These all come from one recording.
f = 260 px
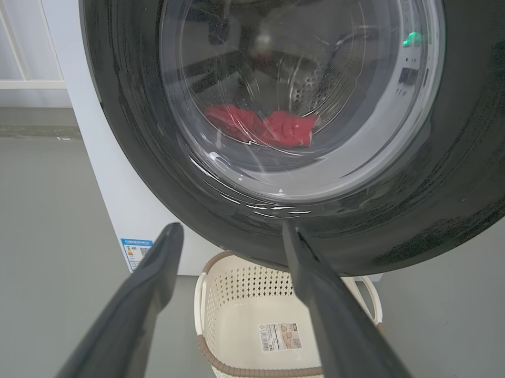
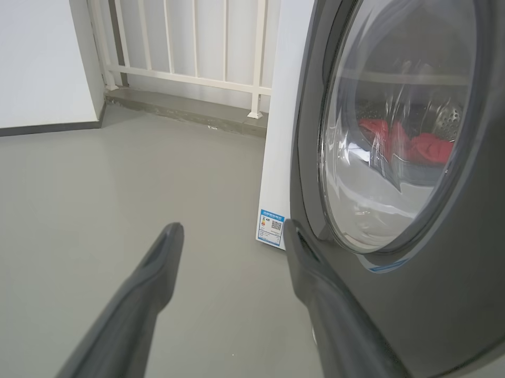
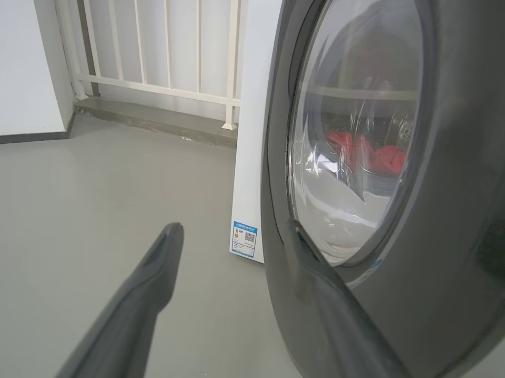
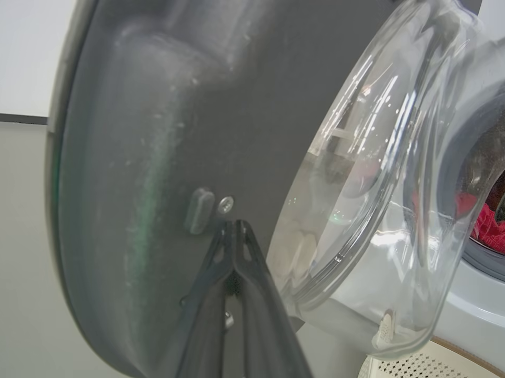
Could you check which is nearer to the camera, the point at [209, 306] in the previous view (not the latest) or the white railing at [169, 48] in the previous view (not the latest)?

the point at [209, 306] in the previous view (not the latest)

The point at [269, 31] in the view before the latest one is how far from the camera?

16.6 in

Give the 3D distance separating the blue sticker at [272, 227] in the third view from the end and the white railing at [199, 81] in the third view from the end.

39.1 in

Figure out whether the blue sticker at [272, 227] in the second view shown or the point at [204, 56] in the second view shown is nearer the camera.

the blue sticker at [272, 227] in the second view shown

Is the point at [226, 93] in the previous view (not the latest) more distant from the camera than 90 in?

no

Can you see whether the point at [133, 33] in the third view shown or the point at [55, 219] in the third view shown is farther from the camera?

the point at [133, 33] in the third view shown

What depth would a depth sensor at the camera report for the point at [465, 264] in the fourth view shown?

17.7 in

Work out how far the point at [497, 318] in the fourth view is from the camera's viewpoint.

17.3 in

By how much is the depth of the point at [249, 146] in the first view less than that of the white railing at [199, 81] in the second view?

34.7 in

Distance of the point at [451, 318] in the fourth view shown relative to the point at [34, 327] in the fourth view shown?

30.8 in

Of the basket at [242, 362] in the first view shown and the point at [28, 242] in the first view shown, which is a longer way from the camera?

the point at [28, 242] in the first view shown

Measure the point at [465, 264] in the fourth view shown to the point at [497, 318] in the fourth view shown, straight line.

4.2 in

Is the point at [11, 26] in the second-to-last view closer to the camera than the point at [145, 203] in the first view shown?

no

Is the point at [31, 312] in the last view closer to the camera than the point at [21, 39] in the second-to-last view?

yes

